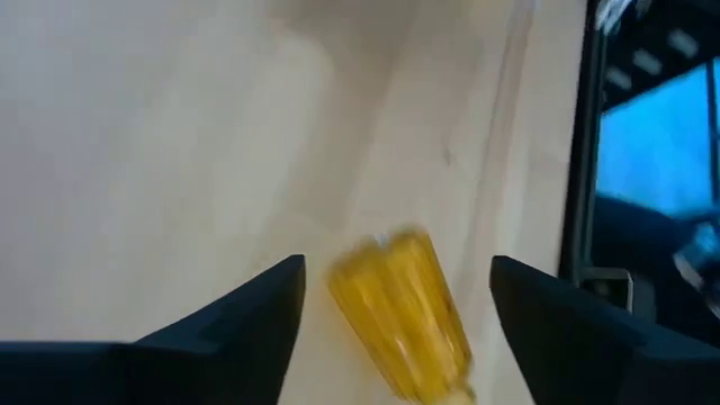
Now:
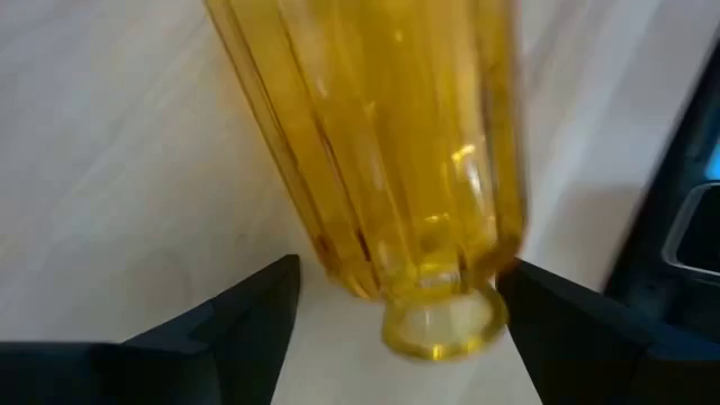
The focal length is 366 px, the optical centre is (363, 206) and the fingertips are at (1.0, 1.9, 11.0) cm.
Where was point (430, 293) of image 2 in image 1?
[437, 395]
